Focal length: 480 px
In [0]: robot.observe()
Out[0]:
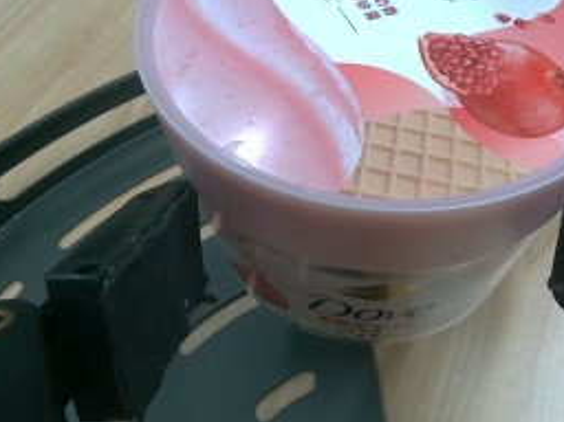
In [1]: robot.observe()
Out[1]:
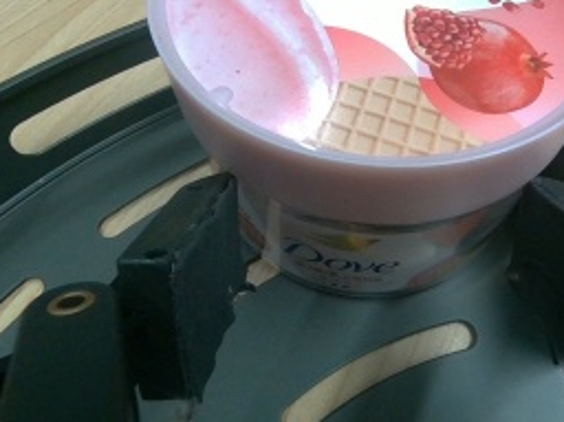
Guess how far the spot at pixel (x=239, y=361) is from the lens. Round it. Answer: 13 centimeters
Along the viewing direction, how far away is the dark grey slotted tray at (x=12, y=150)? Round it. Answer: 15 centimeters
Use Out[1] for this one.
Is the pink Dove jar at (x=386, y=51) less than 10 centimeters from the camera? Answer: yes
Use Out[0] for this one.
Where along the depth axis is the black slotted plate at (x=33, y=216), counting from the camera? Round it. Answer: 24 centimeters
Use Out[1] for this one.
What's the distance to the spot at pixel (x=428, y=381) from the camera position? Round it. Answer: 12 centimeters
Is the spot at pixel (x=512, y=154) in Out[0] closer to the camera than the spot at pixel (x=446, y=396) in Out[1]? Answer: yes
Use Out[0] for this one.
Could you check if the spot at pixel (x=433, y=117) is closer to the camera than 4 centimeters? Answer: no
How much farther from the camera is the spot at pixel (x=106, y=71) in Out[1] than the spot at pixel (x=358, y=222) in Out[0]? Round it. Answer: 8 centimeters
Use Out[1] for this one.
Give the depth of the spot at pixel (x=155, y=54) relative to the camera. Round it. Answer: 15 centimeters
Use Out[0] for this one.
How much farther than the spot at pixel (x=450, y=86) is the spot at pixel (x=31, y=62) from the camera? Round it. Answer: 24 centimeters
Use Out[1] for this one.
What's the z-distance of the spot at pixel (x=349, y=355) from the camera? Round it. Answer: 13 centimeters
